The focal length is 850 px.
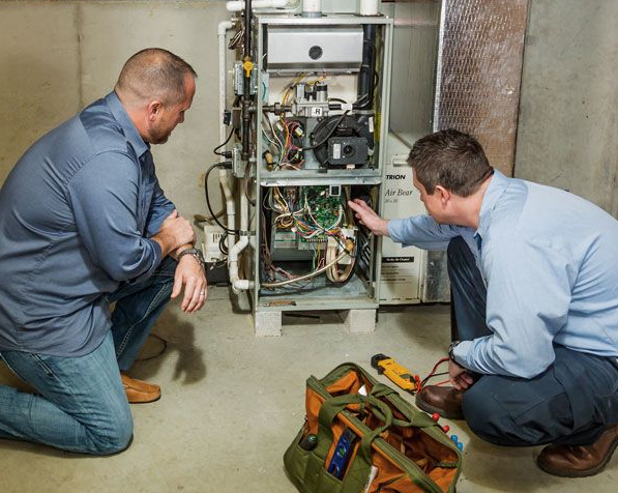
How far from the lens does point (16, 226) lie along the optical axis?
96.1 inches

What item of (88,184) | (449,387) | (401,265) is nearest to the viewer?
(88,184)

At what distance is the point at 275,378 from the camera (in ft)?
10.0

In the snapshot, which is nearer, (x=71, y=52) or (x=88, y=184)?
(x=88, y=184)

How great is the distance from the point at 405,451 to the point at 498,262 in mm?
583

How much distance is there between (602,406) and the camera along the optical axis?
2.33 m

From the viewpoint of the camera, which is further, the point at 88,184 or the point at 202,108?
the point at 202,108

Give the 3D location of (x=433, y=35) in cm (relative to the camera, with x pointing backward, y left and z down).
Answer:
(-332, -49, -82)

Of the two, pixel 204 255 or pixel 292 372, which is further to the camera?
pixel 204 255

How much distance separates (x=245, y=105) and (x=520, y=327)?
142 cm

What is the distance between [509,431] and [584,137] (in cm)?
185

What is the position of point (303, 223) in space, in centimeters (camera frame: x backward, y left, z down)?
(-336, 2, -9)

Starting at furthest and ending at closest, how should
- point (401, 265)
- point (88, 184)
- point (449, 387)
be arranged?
point (401, 265) > point (449, 387) > point (88, 184)

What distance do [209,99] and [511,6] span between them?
4.42 feet

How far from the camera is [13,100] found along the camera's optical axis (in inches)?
145

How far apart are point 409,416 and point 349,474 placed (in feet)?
0.73

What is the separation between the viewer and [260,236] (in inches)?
132

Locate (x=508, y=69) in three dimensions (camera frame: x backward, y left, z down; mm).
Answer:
(-3320, -781, -690)

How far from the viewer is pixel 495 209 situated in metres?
2.34

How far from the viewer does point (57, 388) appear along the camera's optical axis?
251 cm

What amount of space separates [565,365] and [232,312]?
163cm

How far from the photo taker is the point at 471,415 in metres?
2.39

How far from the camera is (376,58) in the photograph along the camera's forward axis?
3186 millimetres
